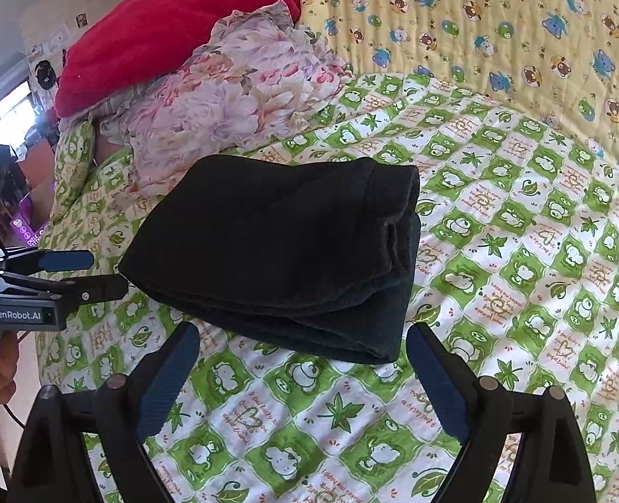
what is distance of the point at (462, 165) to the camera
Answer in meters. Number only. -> 0.267
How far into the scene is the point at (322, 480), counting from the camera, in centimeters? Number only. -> 13.1
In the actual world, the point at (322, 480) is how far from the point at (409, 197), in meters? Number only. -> 0.190
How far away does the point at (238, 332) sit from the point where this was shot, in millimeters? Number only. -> 206
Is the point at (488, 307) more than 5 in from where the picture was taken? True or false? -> true
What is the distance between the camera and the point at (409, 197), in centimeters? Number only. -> 16.4
